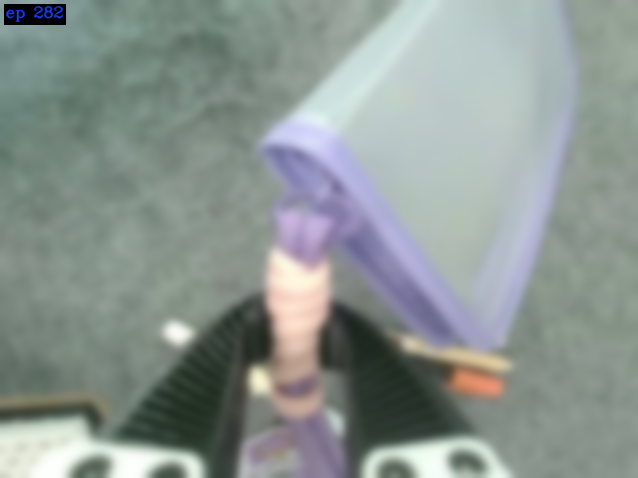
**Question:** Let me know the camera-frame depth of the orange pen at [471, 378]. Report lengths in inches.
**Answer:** ~11.3 inches

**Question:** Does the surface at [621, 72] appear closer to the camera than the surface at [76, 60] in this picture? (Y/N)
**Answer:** N

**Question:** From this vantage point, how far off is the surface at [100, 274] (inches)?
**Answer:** ~9.5 inches

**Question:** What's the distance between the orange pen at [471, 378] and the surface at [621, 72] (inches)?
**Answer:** ~8.8 inches

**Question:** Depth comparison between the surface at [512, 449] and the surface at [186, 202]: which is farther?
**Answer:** The surface at [512, 449]

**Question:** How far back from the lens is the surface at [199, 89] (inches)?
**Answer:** ~9.5 inches

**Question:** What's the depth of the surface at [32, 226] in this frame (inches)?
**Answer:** ~9.1 inches

